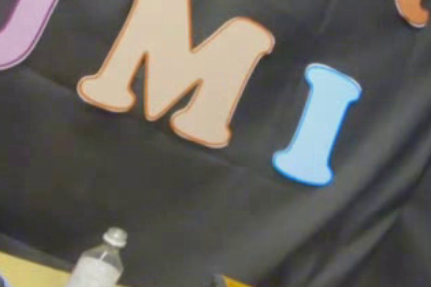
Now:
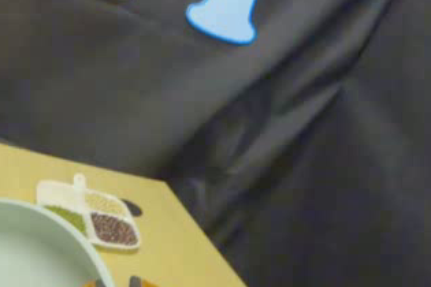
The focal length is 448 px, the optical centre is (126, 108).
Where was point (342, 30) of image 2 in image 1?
[404, 162]
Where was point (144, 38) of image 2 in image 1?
[234, 183]
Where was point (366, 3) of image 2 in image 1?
[424, 134]
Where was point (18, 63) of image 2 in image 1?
[120, 205]
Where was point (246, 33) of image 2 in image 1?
[325, 176]
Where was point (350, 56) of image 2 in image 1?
[410, 185]
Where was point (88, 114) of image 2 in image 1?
[181, 252]
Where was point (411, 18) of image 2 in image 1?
out of view
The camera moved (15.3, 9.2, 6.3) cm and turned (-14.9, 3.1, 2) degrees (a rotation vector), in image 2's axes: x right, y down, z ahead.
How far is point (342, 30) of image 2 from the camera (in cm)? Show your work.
In image 1: (404, 162)
Lens distortion: too large to triangulate
Depth ≈ 104.4 cm
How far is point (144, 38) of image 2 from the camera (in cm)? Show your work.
In image 1: (234, 183)
Lens distortion: too large to triangulate
Depth ≈ 90.5 cm
